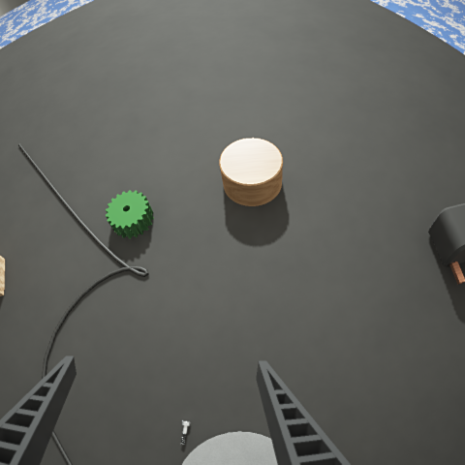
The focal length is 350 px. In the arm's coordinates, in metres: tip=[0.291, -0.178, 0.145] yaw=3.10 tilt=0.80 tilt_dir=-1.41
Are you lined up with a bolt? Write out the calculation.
Bolt: pixel (184, 431)
Going straight down, the gripper lands at: (192, 386)
Offset right in the picture: about -0.005 m
Offset up in the picture: about -0.034 m
Picture right, in the arm's axes = (cos(yaw), sin(yaw)) = (cos(3.10), sin(3.10)) = (-0.999, 0.042)
Picture up, in the arm's axes = (-sin(yaw), cos(yaw)) = (-0.042, -0.999)
Move = offset right * picture right + offset up * picture up = -0.005 * (-0.999, 0.042) + (-0.034) * (-0.042, -0.999) = (0.006, 0.034) m
Goal = tip + move = (0.291, -0.178) + (0.006, 0.034) = (0.297, -0.144) m
Distance to move = sqrt(0.006^2 + 0.034^2) = 0.035 m
Lined up (within 0.02 m)? 0.035 >= 0.02, so no
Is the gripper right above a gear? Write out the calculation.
Gear: pixel (130, 214)
Going straight down, the gripper lands at: (192, 386)
Offset right in the picture: about -0.054 m
Offset up in the picture: about 0.143 m
Picture right, in the arm's axes = (cos(yaw), sin(yaw)) = (cos(3.10), sin(3.10)) = (-0.999, 0.042)
Picture up, in the arm's axes = (-sin(yaw), cos(yaw)) = (-0.042, -0.999)
Move = offset right * picture right + offset up * picture up = -0.054 * (-0.999, 0.042) + 0.143 * (-0.042, -0.999) = (0.048, -0.145) m
Goal = tip + move = (0.291, -0.178) + (0.048, -0.145) = (0.339, -0.323) m
Distance to move = sqrt(0.048^2 + (-0.145)^2) = 0.153 m
Lined up (within 0.02 m)? 0.153 >= 0.02, so no
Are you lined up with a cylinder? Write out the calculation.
Cylinder: pixel (251, 171)
Going straight down, the gripper lands at: (192, 386)
Offset right in the picture: about 0.054 m
Offset up in the picture: about 0.165 m
Picture right, in the arm's axes = (cos(yaw), sin(yaw)) = (cos(3.10), sin(3.10)) = (-0.999, 0.042)
Picture up, in the arm's axes = (-sin(yaw), cos(yaw)) = (-0.042, -0.999)
Move = offset right * picture right + offset up * picture up = 0.054 * (-0.999, 0.042) + 0.165 * (-0.042, -0.999) = (-0.061, -0.163) m
Goal = tip + move = (0.291, -0.178) + (-0.061, -0.163) = (0.230, -0.341) m
Distance to move = sqrt((-0.061)^2 + (-0.163)^2) = 0.174 m
Lined up (within 0.02 m)? 0.174 >= 0.02, so no
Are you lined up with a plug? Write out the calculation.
Plug: pixel (459, 238)
Going straight down, the gripper lands at: (192, 386)
Offset right in the picture: about 0.215 m
Offset up in the picture: about 0.082 m
Picture right, in the arm's axes = (cos(yaw), sin(yaw)) = (cos(3.10), sin(3.10)) = (-0.999, 0.042)
Picture up, in the arm's axes = (-sin(yaw), cos(yaw)) = (-0.042, -0.999)
Move = offset right * picture right + offset up * picture up = 0.215 * (-0.999, 0.042) + 0.082 * (-0.042, -0.999) = (-0.218, -0.073) m
Goal = tip + move = (0.291, -0.178) + (-0.218, -0.073) = (0.073, -0.251) m
Distance to move = sqrt((-0.218)^2 + (-0.073)^2) = 0.230 m
Lined up (within 0.02 m)? 0.230 >= 0.02, so no
